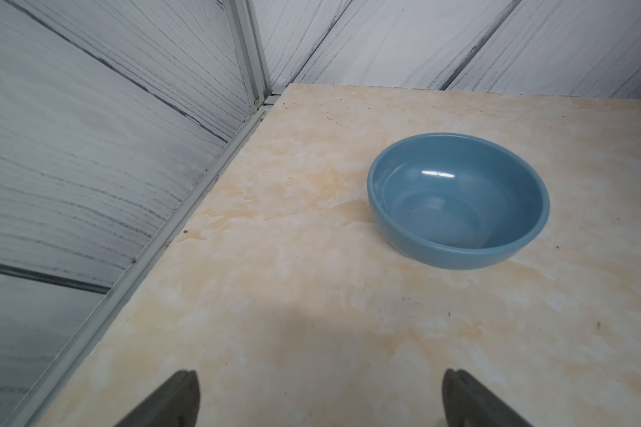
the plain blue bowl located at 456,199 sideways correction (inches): right by 5
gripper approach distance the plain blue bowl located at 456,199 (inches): 5
